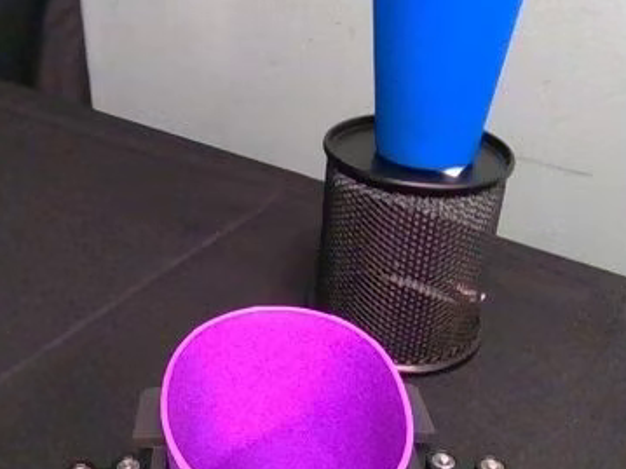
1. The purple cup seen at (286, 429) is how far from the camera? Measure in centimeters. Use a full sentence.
From the lens, the purple cup seen at (286, 429) is about 17.6 centimeters away.
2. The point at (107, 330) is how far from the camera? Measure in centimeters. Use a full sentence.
From the lens, the point at (107, 330) is about 33.9 centimeters away.
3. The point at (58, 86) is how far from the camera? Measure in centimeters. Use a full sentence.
From the lens, the point at (58, 86) is about 100.7 centimeters away.
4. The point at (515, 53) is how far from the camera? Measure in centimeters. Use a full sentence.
From the lens, the point at (515, 53) is about 67.9 centimeters away.
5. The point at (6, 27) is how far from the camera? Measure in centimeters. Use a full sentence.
From the lens, the point at (6, 27) is about 89.6 centimeters away.
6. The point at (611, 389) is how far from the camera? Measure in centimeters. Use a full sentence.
From the lens, the point at (611, 389) is about 33.7 centimeters away.
